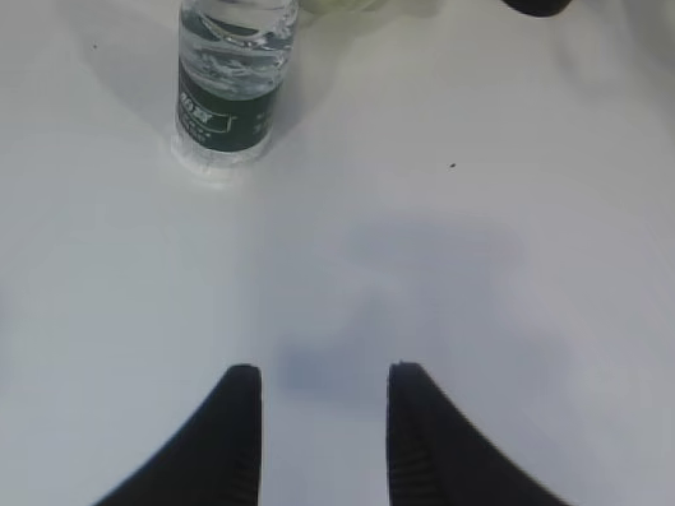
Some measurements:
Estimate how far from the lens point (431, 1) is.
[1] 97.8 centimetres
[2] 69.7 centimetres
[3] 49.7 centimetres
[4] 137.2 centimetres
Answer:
3
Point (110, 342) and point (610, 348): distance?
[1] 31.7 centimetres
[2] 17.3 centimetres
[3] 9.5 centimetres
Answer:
1
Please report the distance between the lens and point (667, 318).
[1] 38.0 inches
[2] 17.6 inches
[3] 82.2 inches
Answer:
2
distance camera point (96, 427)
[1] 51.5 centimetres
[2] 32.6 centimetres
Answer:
2
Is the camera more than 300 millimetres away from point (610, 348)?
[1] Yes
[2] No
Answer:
1
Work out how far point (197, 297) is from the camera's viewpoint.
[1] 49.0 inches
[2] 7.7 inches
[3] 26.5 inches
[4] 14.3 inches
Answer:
4
